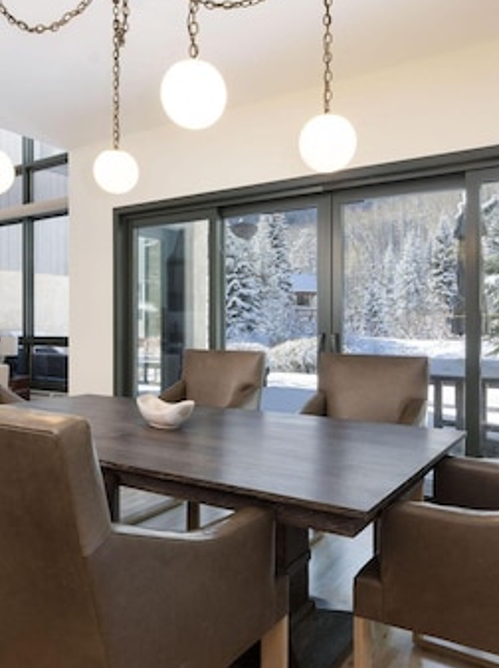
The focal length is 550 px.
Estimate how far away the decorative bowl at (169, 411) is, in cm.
203.9
